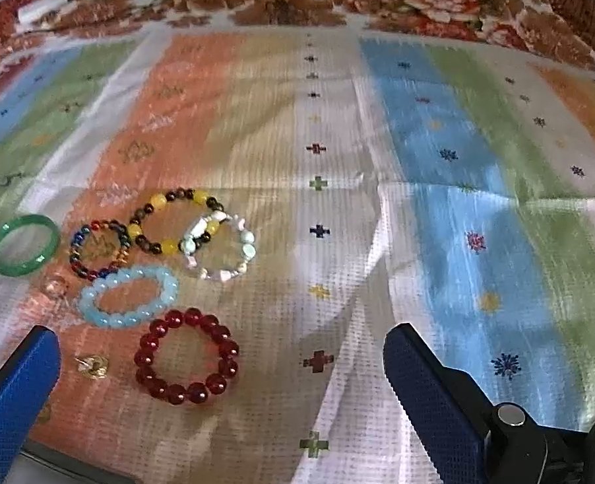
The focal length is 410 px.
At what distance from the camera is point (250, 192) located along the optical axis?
1.204 ft

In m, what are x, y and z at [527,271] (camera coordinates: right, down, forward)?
(0.204, 0.027, 0.316)

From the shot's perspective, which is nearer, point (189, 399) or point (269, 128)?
point (189, 399)

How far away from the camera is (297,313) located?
11.25 inches

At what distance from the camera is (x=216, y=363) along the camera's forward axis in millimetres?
257

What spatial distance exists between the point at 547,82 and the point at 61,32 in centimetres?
100.1

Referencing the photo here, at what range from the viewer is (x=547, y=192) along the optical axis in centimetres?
38.3

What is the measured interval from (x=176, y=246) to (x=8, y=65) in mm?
665

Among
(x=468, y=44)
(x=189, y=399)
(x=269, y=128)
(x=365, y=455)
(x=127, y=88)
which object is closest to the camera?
(x=365, y=455)

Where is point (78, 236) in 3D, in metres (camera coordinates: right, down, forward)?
(-0.193, -0.004, 0.323)

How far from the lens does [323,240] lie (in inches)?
13.01

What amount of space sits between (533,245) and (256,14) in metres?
0.658

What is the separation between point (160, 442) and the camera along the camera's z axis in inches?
8.47

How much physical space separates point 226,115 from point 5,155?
0.949ft

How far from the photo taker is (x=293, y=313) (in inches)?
11.25

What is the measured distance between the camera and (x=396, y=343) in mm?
111

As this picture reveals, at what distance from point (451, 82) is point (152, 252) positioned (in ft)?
1.588

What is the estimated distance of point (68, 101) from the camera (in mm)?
492

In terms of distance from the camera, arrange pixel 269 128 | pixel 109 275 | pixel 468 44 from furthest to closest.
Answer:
pixel 468 44 → pixel 269 128 → pixel 109 275

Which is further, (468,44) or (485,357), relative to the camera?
(468,44)

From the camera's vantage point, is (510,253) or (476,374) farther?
(510,253)

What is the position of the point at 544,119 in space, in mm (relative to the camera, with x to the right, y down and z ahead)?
(373, -170, 500)

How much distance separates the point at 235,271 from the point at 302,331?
0.071 meters
